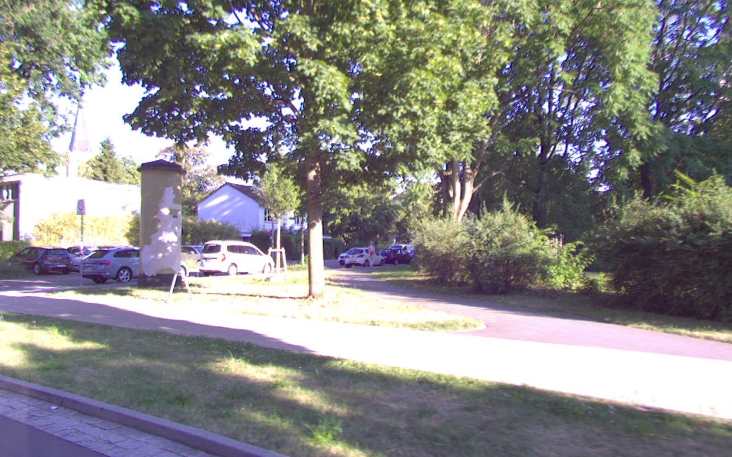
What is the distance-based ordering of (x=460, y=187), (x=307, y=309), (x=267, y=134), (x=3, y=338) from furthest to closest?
(x=460, y=187) > (x=267, y=134) > (x=307, y=309) > (x=3, y=338)

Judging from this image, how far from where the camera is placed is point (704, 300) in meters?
10.2

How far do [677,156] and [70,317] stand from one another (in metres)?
34.8

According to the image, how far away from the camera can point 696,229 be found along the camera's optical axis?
10528 millimetres

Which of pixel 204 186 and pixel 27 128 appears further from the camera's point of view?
pixel 204 186

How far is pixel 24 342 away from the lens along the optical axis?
840 cm

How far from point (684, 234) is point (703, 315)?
1549 millimetres

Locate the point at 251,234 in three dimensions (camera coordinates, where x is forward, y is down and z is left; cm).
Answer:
(5808, 55, 1219)

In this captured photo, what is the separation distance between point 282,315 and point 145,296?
21.3 ft

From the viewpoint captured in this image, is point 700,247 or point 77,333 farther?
point 700,247

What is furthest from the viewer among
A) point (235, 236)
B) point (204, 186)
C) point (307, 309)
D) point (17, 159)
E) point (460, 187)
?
point (204, 186)

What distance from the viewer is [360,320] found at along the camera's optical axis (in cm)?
1022

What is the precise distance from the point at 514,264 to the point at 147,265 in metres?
12.0

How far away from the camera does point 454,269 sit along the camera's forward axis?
1820 centimetres

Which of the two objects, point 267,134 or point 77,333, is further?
point 267,134

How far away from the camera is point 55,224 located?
3426 cm

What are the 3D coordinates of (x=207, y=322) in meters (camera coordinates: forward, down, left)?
(10.23, 1.72, 2.97)

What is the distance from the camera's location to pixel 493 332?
944 centimetres

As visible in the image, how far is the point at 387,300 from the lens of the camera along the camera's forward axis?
1482 centimetres

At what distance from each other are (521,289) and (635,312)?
157 inches

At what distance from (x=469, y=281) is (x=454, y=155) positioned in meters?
6.22

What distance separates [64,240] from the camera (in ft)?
114

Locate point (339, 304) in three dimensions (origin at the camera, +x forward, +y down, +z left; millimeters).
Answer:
(12274, 1646, 608)
